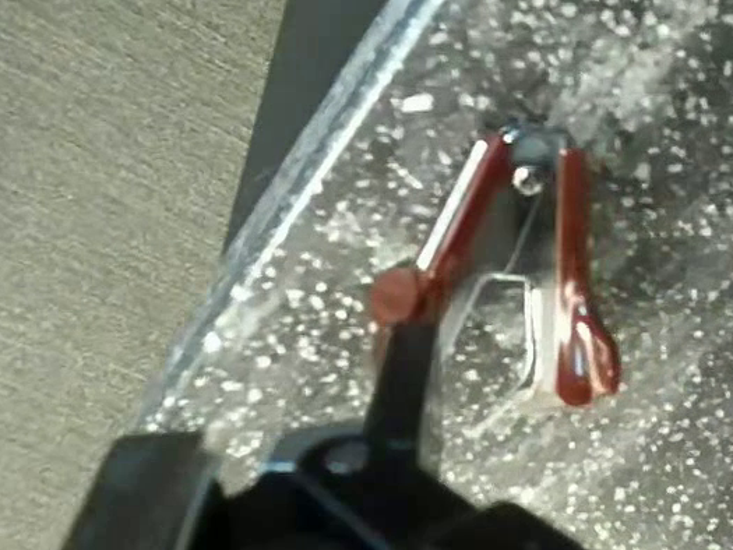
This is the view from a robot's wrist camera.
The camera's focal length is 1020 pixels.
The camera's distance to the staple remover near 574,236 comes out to 21 centimeters.
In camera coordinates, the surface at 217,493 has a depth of 11 centimeters.
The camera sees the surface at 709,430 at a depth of 24 centimeters.
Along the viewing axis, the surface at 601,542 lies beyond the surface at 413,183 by 5 centimeters.
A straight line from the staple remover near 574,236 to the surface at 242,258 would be 7 centimeters long.
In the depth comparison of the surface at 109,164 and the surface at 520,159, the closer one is the surface at 520,159.
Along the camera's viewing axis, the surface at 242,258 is 23 centimeters out.
